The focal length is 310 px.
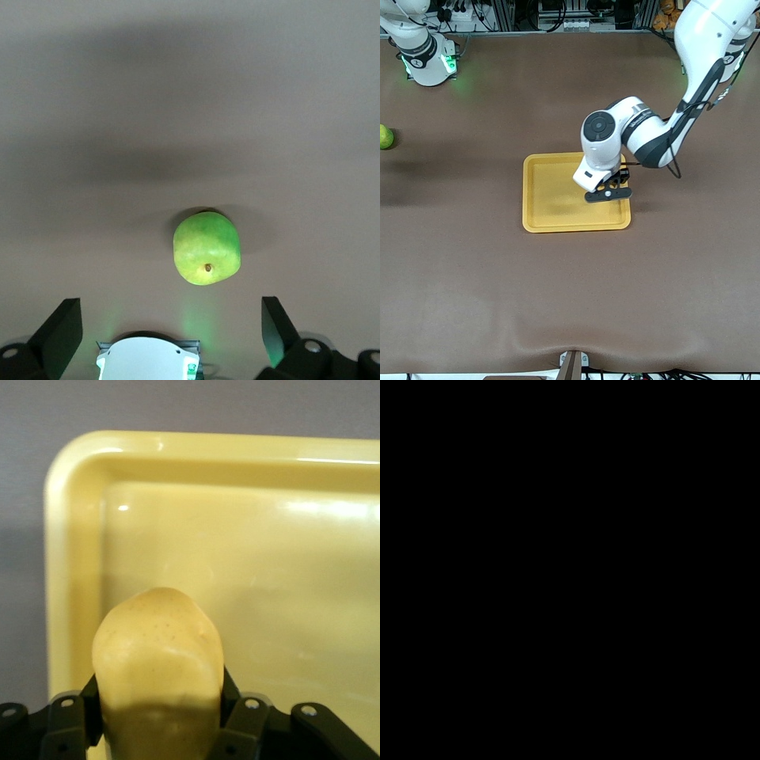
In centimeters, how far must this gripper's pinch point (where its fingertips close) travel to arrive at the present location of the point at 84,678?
8.5

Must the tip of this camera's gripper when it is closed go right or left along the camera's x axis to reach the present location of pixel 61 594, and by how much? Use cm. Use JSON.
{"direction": "left", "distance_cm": 7.1}

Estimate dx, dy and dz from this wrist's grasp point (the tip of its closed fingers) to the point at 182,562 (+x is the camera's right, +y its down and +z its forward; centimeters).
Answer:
(0.8, -6.9, 4.9)

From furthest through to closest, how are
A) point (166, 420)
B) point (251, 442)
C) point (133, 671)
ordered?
point (166, 420) → point (251, 442) → point (133, 671)

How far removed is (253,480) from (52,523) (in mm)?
131

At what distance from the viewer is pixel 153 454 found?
186mm

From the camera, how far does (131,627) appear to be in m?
0.12

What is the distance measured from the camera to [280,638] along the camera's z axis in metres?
0.21

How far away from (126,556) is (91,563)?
0.96 inches

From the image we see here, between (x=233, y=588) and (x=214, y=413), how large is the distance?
11.4 cm

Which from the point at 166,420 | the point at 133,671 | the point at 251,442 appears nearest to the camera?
the point at 133,671

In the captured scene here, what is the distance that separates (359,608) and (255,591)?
0.228ft

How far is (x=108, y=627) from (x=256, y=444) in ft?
0.43

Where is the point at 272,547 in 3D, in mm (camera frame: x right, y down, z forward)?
(55, -15, 206)

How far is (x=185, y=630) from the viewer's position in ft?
0.41

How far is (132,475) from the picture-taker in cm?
20.4

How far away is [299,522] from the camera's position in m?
0.20

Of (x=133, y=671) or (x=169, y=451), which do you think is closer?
(x=133, y=671)

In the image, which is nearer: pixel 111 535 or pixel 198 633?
pixel 198 633

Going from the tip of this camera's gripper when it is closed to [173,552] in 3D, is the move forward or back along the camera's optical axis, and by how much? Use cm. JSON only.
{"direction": "forward", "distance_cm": 4.9}

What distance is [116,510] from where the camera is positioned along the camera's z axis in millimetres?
212

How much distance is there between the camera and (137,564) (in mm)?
216

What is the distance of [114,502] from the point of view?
8.33 inches

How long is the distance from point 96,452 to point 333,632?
19.5 centimetres

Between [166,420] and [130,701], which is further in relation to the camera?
[166,420]

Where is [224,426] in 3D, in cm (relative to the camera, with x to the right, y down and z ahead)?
(2.2, -9.2, 19.7)

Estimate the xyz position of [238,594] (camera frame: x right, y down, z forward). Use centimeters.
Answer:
(3.3, 1.7, 21.2)
